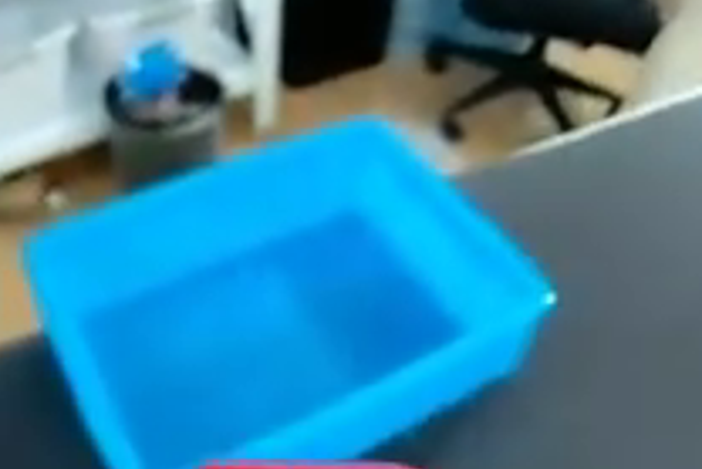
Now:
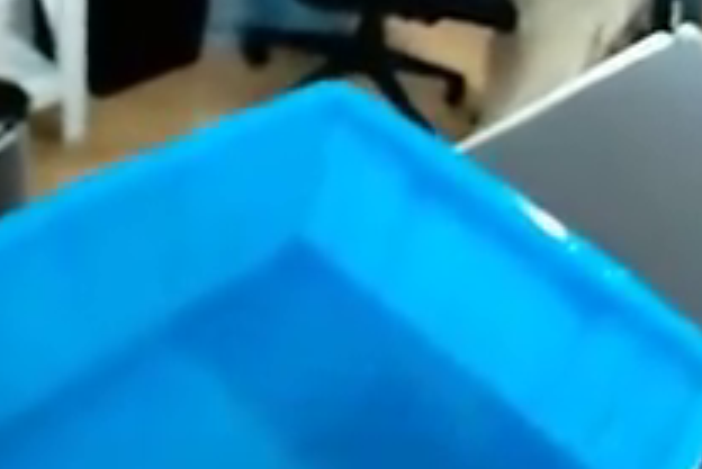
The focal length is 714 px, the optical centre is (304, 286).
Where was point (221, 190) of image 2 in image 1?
[305, 173]
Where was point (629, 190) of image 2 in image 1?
[621, 201]
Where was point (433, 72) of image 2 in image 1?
[592, 92]
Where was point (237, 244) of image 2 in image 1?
[317, 205]
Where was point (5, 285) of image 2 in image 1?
[185, 208]
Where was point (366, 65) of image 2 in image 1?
[533, 81]
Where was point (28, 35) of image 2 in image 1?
[230, 30]
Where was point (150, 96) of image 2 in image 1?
[335, 91]
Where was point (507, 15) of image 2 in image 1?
[645, 48]
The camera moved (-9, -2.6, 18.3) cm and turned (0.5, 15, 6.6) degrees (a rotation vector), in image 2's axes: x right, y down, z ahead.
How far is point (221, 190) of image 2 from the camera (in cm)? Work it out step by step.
Match in image 1: (305, 173)
Lens distortion: small
With the camera's turn undone = (305, 173) rotated by (-0.5, -15, -6.6) degrees = (101, 187)
Disparity in x = 101 - 221 = -120 px
Pixels from centre = 101 - 304 = -203 px
Depth = (focal length * move right - pixels from centre * move ahead) / disparity = (714 * (-9) - (-203) * 18.3) / (-120) = (-6426 - (-3714.9)) / (-120) = -2711.1 / (-120) = 22.6 cm
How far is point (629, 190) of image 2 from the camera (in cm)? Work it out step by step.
Match in image 1: (621, 201)
Lens distortion: too large to triangulate
Depth by eye ≈ 37.9 cm
